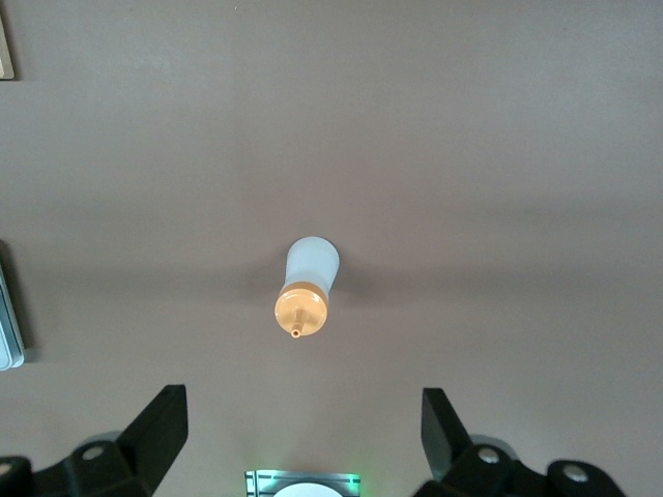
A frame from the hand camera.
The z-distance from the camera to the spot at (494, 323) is 575mm.
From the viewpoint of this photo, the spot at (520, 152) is 500mm away.
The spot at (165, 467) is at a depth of 130mm.
